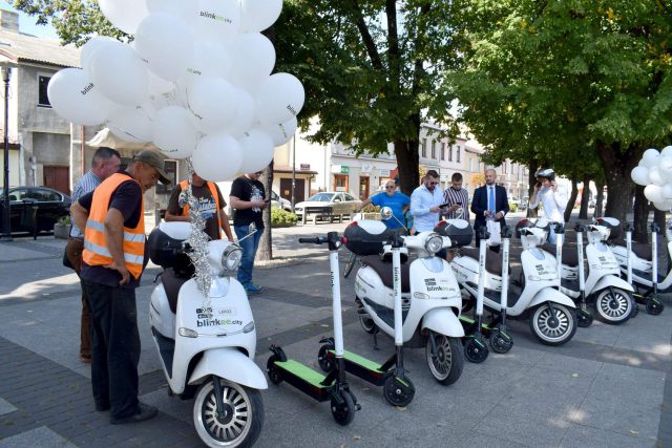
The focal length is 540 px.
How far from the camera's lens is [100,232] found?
3699mm

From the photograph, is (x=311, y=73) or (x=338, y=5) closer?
(x=311, y=73)

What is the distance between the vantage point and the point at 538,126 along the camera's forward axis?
12.5 meters

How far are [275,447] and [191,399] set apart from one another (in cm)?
88

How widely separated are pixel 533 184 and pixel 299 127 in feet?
54.7

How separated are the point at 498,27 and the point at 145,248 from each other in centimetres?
1010

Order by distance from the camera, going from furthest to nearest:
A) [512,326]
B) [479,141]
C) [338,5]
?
[479,141] > [338,5] > [512,326]

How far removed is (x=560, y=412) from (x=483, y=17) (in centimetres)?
1059

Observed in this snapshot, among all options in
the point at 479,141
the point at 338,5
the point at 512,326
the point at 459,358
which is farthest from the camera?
the point at 479,141

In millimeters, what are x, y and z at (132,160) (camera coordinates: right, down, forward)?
(-1481, -467, 3949)

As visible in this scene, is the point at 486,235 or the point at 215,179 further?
the point at 486,235

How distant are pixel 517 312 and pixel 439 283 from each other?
173 cm

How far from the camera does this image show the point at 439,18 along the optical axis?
1416 centimetres

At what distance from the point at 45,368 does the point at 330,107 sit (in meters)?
7.52

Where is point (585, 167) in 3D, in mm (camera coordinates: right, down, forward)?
(12018, -2732, 26109)

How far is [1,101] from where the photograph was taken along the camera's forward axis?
968 inches

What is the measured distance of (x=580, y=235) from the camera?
23.1 feet

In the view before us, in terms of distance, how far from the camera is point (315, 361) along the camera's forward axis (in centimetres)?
519

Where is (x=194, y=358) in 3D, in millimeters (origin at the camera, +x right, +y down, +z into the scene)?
(-925, 880, 3549)

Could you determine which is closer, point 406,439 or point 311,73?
point 406,439

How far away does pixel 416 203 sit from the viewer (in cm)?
805

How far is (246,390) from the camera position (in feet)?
10.8

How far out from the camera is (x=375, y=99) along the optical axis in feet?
42.5
